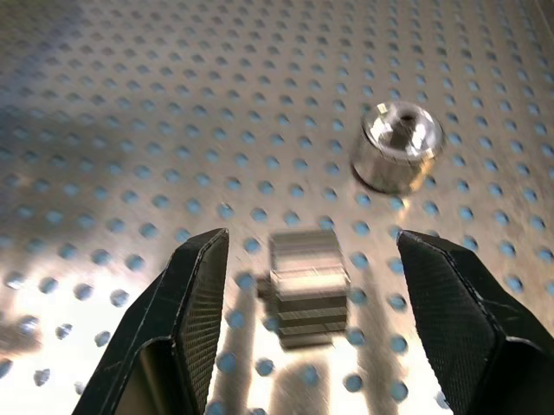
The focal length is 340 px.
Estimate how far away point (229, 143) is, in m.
0.171
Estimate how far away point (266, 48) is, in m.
0.209
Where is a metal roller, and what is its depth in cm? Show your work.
Position in the image: (399, 144)
Edges: (384, 192), (411, 104)
Size in pixels = √((411 − 384)² + (192 − 104)²) = 92 px
Real size ≈ 4.0 cm
Distance from the camera = focal length × real size / size in pixels = 340 × 4.0 / 92 = 14.8 cm
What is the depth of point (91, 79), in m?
0.196
